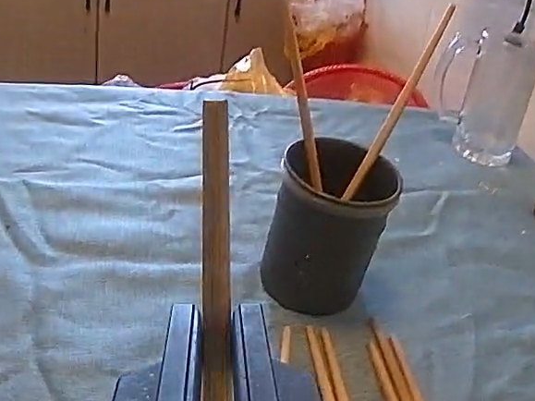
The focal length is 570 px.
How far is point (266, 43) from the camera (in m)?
1.632
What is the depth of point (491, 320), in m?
0.397
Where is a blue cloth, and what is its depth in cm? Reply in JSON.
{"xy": [39, 244], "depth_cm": 41.4}
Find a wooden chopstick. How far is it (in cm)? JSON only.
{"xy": [378, 144], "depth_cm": 38.5}
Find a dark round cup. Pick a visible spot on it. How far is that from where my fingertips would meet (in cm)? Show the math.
Where the fingertips would meet: at (216, 321), depth ≈ 13.1 cm
Dark round cup: at (322, 240), depth ≈ 35.4 cm
Forward = object depth - fingertip depth = 35.4 - 13.1 = 22.3 cm
Right of the fingertips ≈ 6.6 cm
Down from the fingertips ≈ 0.8 cm
Total distance = √(forward² + right² + down²) = √(22.3² + 6.6² + 0.8²) = 23.3 cm
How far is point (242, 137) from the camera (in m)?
0.603
